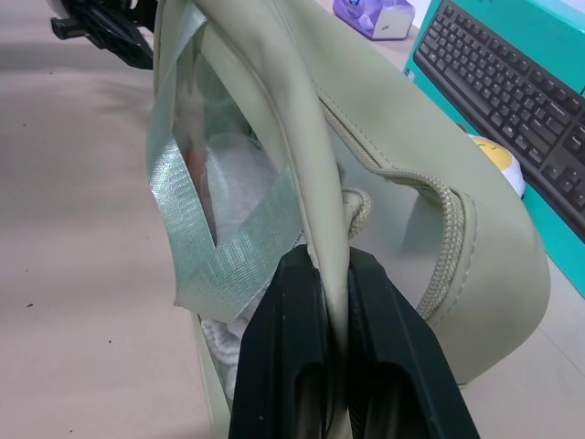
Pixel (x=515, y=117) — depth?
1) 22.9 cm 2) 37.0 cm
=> 2
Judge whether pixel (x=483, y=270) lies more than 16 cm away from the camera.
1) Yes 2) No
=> 2
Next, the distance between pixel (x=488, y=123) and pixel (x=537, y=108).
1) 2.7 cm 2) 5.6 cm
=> 2
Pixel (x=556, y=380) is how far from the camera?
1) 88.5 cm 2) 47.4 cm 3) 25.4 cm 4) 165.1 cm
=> 3
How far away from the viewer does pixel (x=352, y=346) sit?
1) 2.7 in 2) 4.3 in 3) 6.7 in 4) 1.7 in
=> 1
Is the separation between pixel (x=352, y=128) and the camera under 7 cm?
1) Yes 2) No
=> 2
